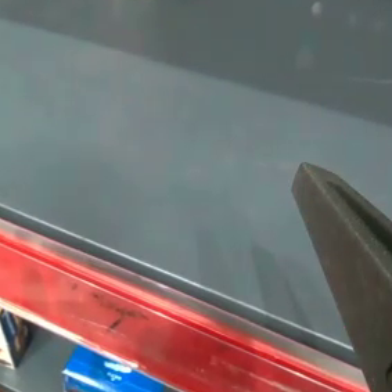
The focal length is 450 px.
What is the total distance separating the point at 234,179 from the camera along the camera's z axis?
0.235 m

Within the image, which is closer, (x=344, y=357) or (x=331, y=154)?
(x=344, y=357)

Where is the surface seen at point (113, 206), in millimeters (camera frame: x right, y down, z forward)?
(-39, 5, 210)

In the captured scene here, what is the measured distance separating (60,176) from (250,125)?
110mm

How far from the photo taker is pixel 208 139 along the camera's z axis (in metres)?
0.249

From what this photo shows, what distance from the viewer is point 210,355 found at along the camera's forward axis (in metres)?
0.195

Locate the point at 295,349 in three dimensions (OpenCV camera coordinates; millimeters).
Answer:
(38, 61, 192)

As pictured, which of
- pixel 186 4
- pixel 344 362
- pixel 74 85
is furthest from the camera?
pixel 186 4

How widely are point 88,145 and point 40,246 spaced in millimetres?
63

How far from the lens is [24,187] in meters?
0.206

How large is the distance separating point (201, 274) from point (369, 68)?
19.3 centimetres

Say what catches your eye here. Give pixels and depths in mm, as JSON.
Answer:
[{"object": "shelf", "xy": [212, 121], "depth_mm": 258}]

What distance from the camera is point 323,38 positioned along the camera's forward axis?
0.325 m

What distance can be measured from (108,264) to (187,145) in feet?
0.269

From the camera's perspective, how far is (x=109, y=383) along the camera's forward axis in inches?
16.04

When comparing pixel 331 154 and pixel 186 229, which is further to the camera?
pixel 331 154

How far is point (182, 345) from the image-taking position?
196mm

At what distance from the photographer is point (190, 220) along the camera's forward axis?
0.704 feet
